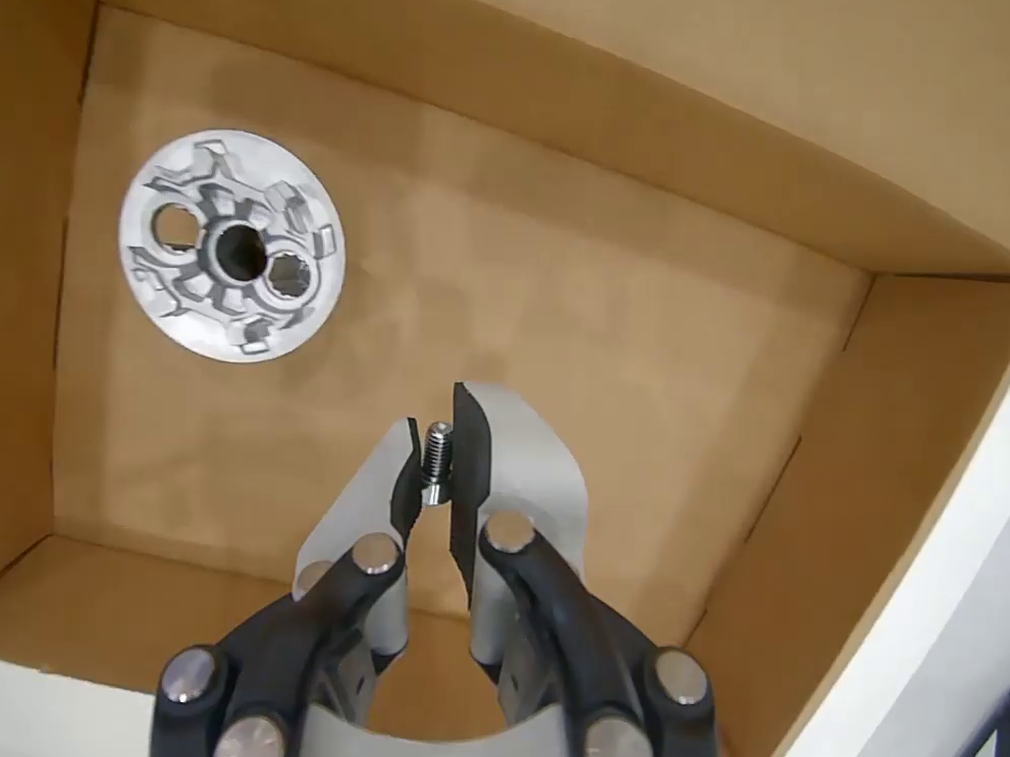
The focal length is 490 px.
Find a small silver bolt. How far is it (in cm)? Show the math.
Location: (436, 462)
Endpoints: (434, 505), (438, 421)
Apparent span = √((438 - 434)² + (505 - 421)²) = 84 px
Actual span ≈ 2.1 cm
Depth = focal length × actual span / apparent span = 490 × 2.1 / 84 = 12.2 cm
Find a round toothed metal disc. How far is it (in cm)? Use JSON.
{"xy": [232, 246], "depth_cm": 12.5}
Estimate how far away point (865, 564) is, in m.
0.179
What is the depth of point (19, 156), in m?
0.138
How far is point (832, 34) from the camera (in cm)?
10.7
